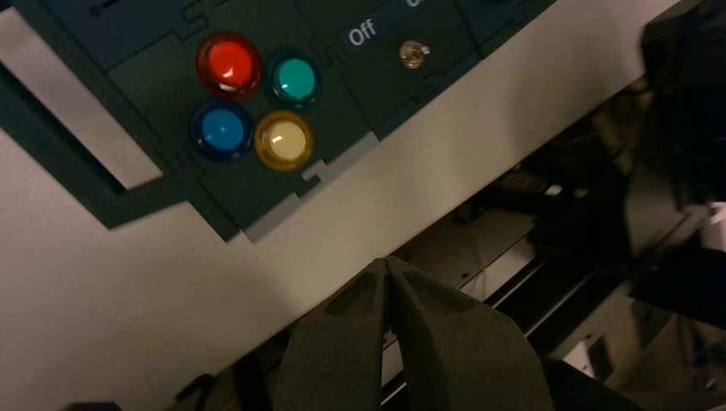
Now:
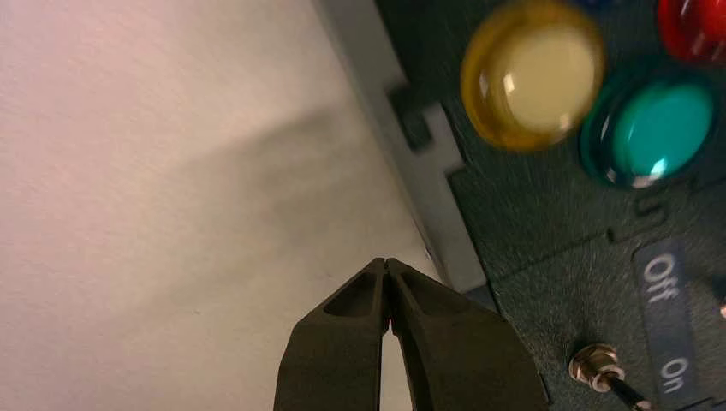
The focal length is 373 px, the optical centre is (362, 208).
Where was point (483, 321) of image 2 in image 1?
on the gripper
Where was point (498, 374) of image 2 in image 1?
on the gripper
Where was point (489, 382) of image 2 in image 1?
on the gripper
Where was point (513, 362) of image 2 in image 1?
on the gripper
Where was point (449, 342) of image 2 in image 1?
on the gripper
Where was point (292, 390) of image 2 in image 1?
on the gripper
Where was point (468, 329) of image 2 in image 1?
on the gripper
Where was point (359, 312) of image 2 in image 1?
on the gripper
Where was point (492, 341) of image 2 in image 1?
on the gripper
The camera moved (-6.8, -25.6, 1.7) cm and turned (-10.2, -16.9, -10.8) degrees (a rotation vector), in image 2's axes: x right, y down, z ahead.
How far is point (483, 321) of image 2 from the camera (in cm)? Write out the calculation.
In image 1: it moves with the camera, so can't triangulate
Estimated depth ≈ 8.3 cm
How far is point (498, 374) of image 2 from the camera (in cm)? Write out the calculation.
In image 1: it moves with the camera, so can't triangulate
Estimated depth ≈ 6.9 cm
